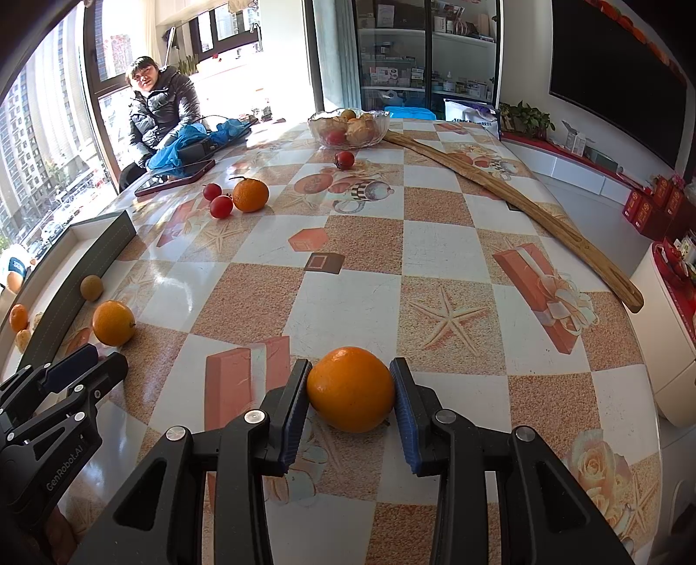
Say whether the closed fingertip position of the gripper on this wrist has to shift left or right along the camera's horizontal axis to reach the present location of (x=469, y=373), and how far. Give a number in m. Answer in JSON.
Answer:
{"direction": "right", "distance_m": 0.059}

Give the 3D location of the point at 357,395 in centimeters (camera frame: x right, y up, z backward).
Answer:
(0.2, -3.6, -9.3)

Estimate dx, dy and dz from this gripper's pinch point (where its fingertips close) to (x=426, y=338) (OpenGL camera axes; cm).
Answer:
(3.9, 1.4, -1.0)

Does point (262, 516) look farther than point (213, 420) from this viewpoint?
No

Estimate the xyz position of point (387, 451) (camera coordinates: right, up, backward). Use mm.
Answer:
(16, -67, -102)

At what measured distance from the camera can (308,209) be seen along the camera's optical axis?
23.2cm

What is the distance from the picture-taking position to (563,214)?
21.0 centimetres

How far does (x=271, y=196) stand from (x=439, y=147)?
0.27 m

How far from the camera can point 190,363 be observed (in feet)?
0.44

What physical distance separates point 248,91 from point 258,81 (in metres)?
0.40

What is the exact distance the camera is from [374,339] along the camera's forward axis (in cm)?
14.1

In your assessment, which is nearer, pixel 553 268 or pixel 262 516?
pixel 262 516

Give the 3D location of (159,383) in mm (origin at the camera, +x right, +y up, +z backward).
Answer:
(-114, -52, -124)

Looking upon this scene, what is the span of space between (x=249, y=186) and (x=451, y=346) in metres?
0.21

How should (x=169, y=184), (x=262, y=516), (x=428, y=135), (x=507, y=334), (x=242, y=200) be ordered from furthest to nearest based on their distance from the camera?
(x=428, y=135) > (x=169, y=184) > (x=242, y=200) > (x=507, y=334) > (x=262, y=516)

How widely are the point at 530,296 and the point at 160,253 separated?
313 millimetres

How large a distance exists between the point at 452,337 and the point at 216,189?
0.917 feet

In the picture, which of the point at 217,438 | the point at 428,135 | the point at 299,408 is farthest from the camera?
the point at 428,135

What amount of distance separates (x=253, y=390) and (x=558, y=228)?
0.27 metres

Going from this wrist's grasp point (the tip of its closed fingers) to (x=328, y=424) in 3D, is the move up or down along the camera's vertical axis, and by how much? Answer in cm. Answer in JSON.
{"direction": "down", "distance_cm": 2.1}

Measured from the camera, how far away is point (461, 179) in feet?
0.88

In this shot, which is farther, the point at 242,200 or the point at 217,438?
the point at 242,200

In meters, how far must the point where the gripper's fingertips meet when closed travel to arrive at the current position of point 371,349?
0.02

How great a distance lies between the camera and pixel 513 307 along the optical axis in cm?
14.7

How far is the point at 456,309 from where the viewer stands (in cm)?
15.0

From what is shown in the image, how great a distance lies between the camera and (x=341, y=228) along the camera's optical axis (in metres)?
0.21

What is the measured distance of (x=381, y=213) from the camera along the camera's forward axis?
221mm
